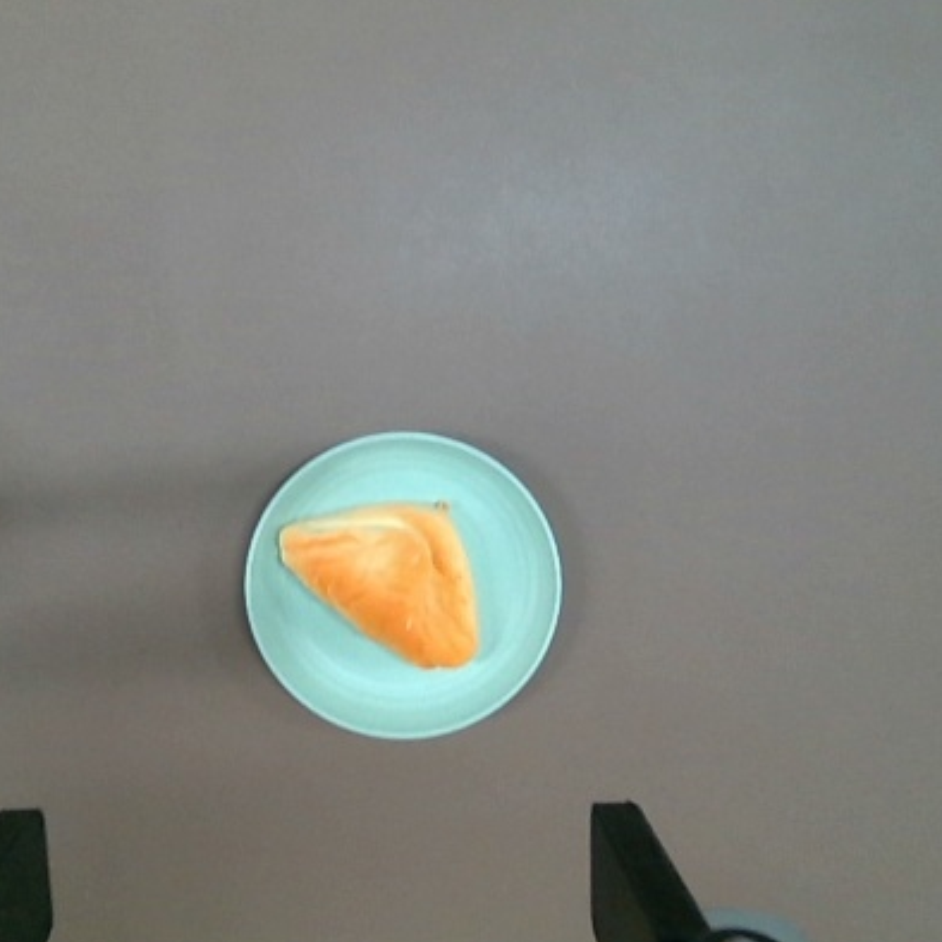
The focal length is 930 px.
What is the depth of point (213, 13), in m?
0.549
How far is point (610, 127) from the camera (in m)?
0.557
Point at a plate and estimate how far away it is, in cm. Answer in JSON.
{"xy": [340, 673], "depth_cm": 60.4}
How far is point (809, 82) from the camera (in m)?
0.552
